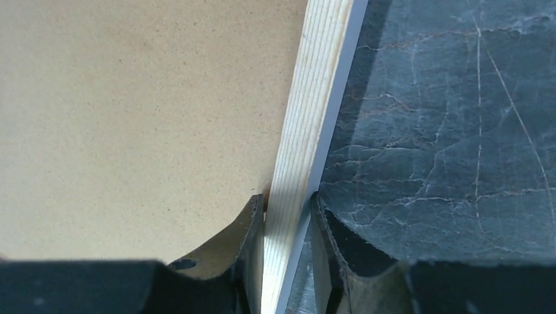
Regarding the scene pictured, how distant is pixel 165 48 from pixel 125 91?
0.118 ft

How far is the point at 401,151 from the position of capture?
0.422 feet

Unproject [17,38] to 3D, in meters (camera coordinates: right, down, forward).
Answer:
(-0.150, -0.068, 0.196)

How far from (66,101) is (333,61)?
0.523 feet

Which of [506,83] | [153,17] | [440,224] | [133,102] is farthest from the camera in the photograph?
[133,102]

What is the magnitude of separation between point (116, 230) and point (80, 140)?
0.059 meters

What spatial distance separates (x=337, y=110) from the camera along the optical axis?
5.25 inches

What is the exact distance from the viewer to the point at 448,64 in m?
0.113

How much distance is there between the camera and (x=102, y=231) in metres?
0.218

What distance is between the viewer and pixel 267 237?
0.157 metres

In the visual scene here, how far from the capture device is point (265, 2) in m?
0.127

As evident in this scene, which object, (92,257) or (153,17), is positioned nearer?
(153,17)

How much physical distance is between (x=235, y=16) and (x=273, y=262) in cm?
11.2

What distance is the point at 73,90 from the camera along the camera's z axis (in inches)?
7.42

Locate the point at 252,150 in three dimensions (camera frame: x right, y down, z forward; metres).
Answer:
(-0.011, -0.003, 0.148)

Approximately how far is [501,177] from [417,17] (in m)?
0.066

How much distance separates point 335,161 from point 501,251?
2.94 inches

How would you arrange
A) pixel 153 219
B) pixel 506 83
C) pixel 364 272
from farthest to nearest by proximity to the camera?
pixel 153 219, pixel 506 83, pixel 364 272

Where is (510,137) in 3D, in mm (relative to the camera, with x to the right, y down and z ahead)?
(81, -7, 111)

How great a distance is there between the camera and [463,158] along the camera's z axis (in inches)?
4.71

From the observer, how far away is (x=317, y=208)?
12.3 centimetres

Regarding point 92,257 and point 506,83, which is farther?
point 92,257

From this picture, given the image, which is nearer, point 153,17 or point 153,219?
point 153,17
